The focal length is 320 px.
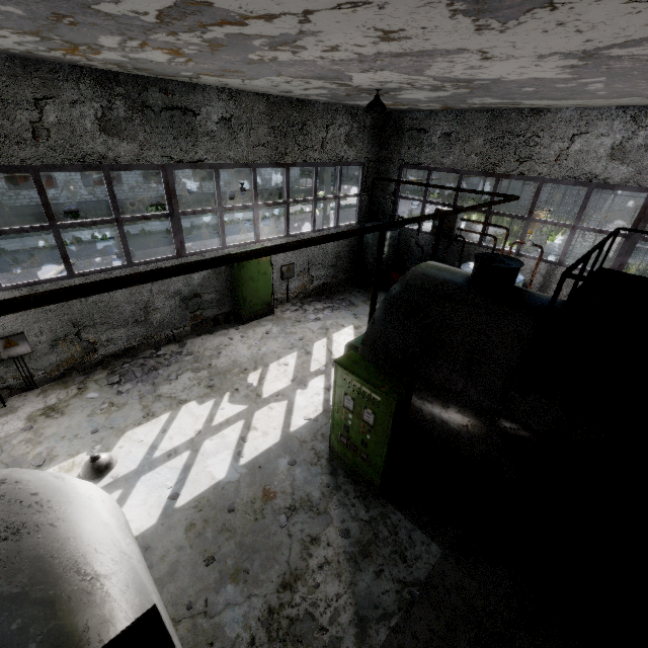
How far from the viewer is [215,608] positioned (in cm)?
457

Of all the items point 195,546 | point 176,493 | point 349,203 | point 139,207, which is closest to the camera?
point 195,546

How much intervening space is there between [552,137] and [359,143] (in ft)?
20.9

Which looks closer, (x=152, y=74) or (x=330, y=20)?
(x=330, y=20)

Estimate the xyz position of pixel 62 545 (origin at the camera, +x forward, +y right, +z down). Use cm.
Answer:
(246, -199, 168)

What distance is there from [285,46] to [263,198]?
102 feet

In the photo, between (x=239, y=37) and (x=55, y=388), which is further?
(x=55, y=388)

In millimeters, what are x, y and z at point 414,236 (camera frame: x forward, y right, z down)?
(13859, 3876, -3746)

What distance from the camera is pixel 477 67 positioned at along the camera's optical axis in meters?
5.08

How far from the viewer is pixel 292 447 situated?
702cm

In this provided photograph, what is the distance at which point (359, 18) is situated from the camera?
3324mm

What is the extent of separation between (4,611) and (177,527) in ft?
13.3

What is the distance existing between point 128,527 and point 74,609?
151 cm

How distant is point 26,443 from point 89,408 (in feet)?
4.06

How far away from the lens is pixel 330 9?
3.13 m

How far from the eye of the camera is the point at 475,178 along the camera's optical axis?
41219 millimetres

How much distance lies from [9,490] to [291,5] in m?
4.91

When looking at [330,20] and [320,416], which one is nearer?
[330,20]

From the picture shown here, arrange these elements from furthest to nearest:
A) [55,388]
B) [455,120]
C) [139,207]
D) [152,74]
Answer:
[139,207], [455,120], [55,388], [152,74]

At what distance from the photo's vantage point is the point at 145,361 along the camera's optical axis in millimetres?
9023

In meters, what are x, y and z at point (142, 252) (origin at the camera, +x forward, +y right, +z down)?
(18.09, -10.15, -3.99)

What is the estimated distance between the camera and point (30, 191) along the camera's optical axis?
23.8 m

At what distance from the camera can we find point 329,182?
766 inches
